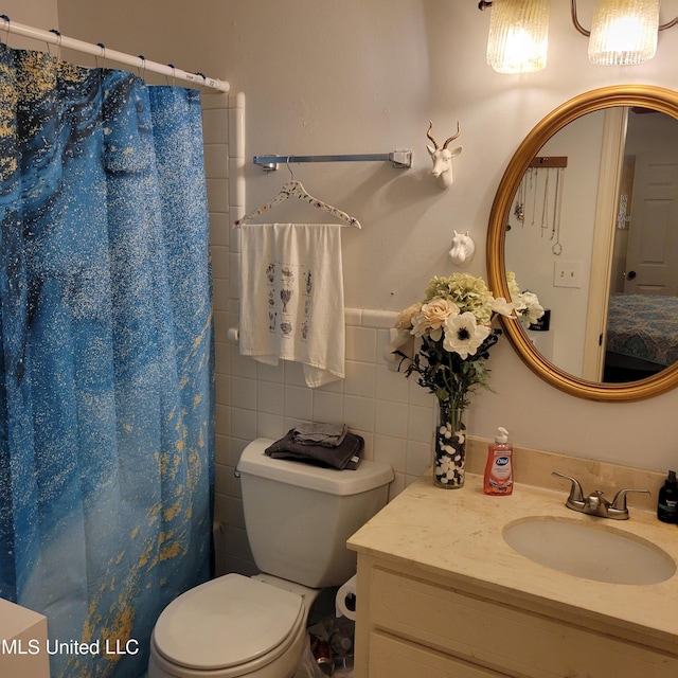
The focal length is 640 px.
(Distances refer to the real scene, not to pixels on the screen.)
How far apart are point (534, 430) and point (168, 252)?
45.3 inches

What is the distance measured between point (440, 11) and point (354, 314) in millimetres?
846

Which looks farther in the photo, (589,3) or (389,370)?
(389,370)

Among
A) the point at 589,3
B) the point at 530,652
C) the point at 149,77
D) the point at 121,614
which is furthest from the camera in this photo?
the point at 149,77

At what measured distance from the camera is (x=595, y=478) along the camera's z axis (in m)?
1.63

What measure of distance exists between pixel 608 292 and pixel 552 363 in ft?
0.73

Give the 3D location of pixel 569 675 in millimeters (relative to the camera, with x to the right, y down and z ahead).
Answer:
(440, 642, 1227)

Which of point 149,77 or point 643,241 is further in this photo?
point 149,77

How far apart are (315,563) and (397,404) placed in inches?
20.5

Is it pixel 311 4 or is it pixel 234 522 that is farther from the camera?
pixel 234 522

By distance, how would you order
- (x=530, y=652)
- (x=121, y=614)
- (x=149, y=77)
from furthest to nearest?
(x=149, y=77)
(x=121, y=614)
(x=530, y=652)

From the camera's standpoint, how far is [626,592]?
123 cm

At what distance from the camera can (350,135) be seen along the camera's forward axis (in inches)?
73.3

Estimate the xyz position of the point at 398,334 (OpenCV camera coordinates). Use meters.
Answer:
(0.16, -0.01, 1.75)

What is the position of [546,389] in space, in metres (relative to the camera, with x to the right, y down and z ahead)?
(0.54, 0.13, 1.68)

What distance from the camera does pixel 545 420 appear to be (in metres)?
1.69

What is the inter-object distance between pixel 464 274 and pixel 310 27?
88cm

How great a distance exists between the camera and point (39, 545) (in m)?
1.56

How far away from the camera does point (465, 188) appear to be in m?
1.71

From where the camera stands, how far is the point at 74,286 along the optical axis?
62.1 inches

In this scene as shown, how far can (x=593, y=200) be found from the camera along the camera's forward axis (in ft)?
5.15

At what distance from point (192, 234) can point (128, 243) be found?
10.6 inches

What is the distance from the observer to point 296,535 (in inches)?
74.0
